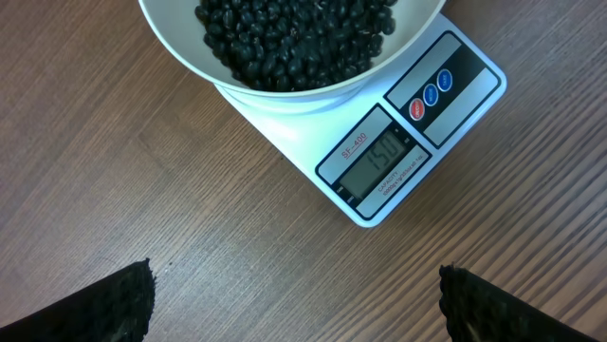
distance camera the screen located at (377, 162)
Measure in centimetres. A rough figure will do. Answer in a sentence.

The camera is separated from the screen located at (377, 162) by 22 cm.

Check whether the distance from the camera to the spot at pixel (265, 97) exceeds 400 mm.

no

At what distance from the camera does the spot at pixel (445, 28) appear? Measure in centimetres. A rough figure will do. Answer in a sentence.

The distance between the lens and the spot at pixel (445, 28) is 22 cm.

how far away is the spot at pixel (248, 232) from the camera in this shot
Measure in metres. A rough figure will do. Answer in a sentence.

In this image, the depth of the spot at pixel (248, 232) is roughly 0.25 m.

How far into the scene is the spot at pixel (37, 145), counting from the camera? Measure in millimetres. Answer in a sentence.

Looking through the camera, the spot at pixel (37, 145) is about 273 mm away.

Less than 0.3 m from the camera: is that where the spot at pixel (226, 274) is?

yes

